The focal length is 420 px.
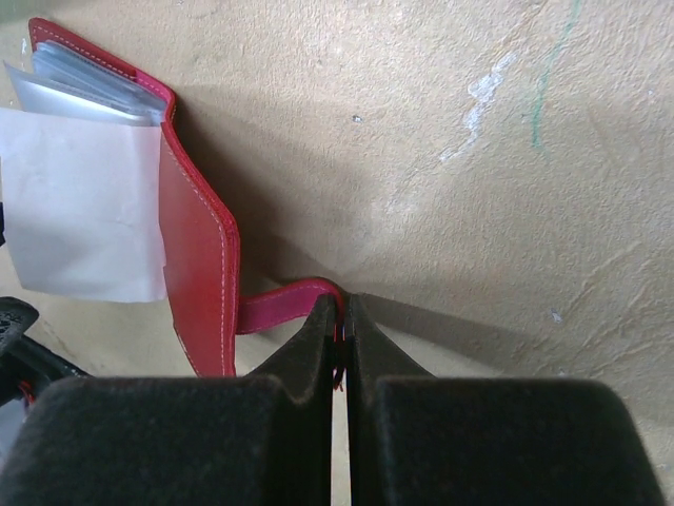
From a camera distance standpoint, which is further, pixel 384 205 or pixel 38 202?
pixel 38 202

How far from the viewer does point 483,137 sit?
105 millimetres

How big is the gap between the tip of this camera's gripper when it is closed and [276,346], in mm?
55

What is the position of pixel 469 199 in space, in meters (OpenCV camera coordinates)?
(0.034, -0.016, 0.114)

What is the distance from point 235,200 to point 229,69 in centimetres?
4.7

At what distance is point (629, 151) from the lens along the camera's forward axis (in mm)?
90

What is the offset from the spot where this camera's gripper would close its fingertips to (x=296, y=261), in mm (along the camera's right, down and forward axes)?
(-17, -15, 9)

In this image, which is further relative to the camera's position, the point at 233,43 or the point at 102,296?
the point at 102,296

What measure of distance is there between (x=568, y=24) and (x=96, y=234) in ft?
0.58

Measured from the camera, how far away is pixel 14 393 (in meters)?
0.40

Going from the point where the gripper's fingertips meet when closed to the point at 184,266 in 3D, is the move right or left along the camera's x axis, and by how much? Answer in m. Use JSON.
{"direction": "left", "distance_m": 0.058}

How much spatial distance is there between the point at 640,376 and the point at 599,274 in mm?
32

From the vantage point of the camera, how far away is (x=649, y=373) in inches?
4.30

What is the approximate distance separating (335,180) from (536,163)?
0.06 meters

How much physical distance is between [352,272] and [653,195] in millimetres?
88

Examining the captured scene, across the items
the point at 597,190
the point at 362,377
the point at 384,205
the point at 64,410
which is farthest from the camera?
the point at 384,205

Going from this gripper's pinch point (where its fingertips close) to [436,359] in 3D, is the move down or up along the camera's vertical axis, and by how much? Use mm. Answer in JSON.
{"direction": "down", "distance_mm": 20}

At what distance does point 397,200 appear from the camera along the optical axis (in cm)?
12.5

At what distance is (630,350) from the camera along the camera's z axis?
0.358 feet

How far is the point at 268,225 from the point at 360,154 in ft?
0.17

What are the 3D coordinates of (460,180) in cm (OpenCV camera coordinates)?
(3.2, -2.1, 11.3)

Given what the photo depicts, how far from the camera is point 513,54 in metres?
0.09

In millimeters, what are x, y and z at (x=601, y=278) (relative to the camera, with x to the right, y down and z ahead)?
(66, 5, 105)

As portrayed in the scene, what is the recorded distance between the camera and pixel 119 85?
153 mm

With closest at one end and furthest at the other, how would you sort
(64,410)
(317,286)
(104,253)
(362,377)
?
(64,410), (362,377), (317,286), (104,253)

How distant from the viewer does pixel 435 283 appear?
0.13 meters
